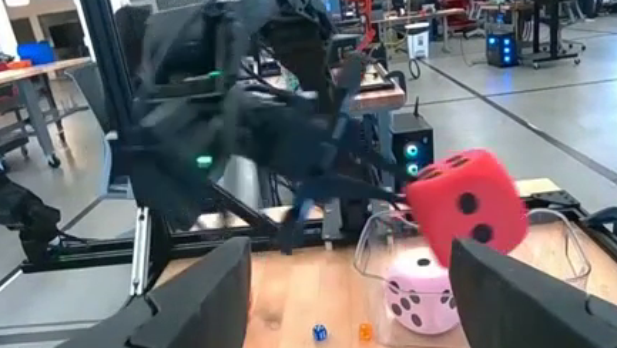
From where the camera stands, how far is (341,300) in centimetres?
66.7

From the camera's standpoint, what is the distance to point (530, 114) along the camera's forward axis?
4.076 meters

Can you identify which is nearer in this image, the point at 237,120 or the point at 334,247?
the point at 237,120

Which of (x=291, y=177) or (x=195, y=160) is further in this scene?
(x=291, y=177)

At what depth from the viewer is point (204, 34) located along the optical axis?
1.240 feet

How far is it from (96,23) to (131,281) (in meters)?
0.417

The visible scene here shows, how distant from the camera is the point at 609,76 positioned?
15.766 feet

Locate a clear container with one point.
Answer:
(543, 260)

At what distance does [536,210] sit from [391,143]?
1714 millimetres

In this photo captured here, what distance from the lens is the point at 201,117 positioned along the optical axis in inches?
14.34

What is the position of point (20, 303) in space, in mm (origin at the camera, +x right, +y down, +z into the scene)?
(-1498, 671, 2406)

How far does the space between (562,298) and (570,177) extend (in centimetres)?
318.7

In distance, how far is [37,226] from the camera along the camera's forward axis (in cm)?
86.5

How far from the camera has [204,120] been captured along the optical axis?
36.4cm

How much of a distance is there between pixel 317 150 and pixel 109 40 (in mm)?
513

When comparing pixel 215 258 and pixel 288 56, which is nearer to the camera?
pixel 215 258

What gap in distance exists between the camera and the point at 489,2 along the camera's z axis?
538.4 cm

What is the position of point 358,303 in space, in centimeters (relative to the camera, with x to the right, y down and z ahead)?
(7.0, 18.2, 65.4)
